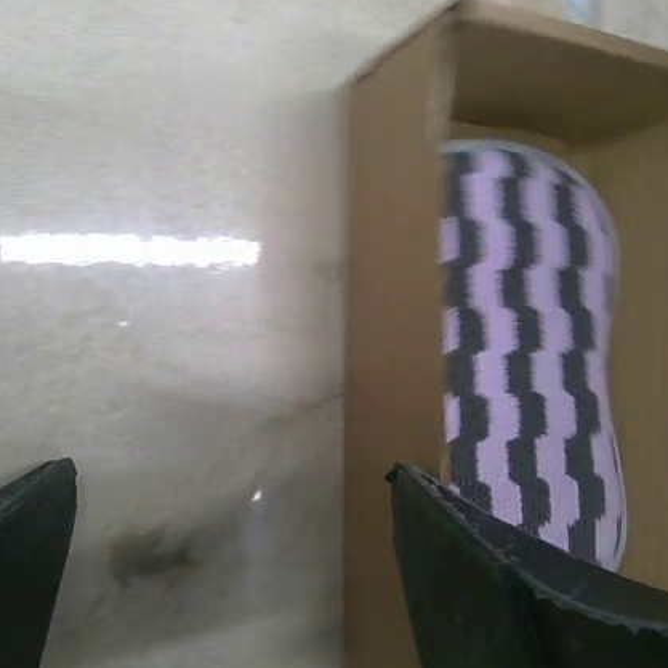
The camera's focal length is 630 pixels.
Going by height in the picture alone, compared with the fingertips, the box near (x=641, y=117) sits higher.
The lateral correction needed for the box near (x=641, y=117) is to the right.
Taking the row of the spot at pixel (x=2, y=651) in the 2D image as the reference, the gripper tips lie above it.
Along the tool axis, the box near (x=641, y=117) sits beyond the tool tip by 10.6 cm.
